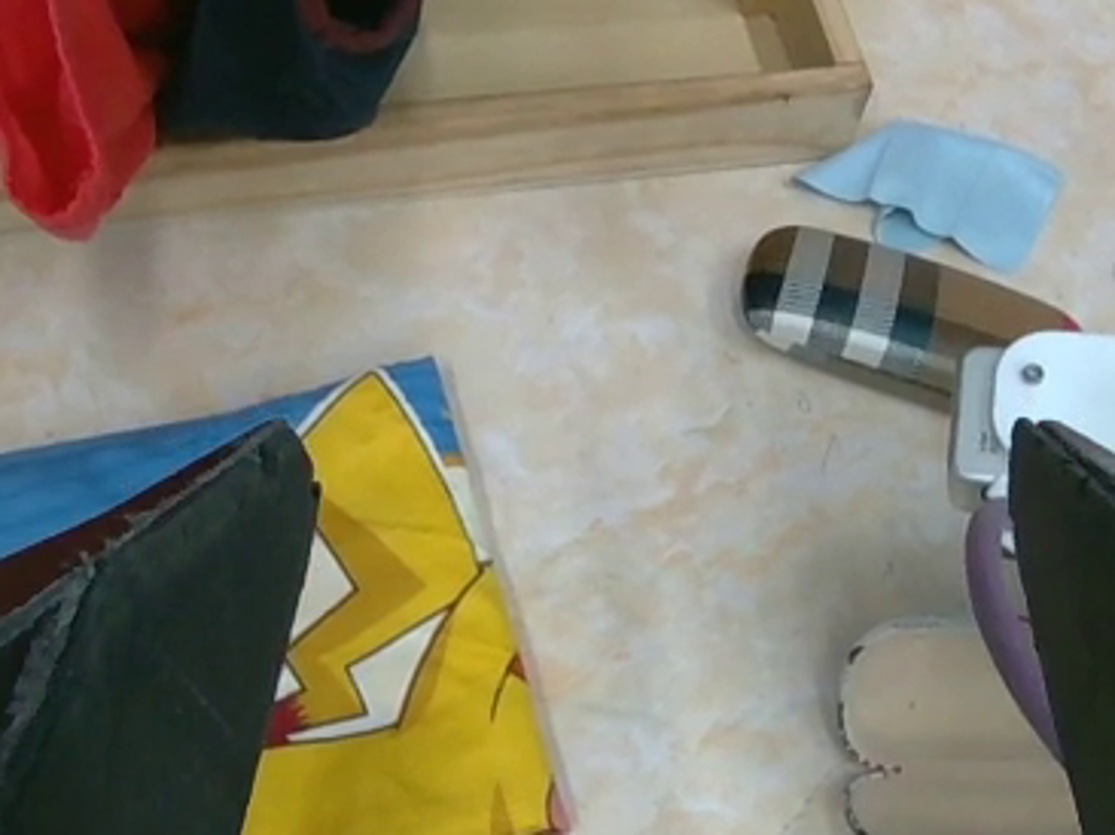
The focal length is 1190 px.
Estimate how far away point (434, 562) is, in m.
0.445
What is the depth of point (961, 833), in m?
0.438
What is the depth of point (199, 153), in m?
0.501
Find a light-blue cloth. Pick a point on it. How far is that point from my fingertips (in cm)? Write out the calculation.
Where the fingertips would meet: pixel (662, 454), depth ≈ 14.9 cm
Light-blue cloth: pixel (939, 184), depth ≈ 59.2 cm
Forward = object depth − fingertip depth = 59.2 − 14.9 = 44.3 cm
Right of the fingertips ≈ 14.1 cm
Down from the fingertips ≈ -7.7 cm
Distance = √(forward² + right² + down²) = √(44.3² + 14.1² + (-7.7)²) = 47.1 cm
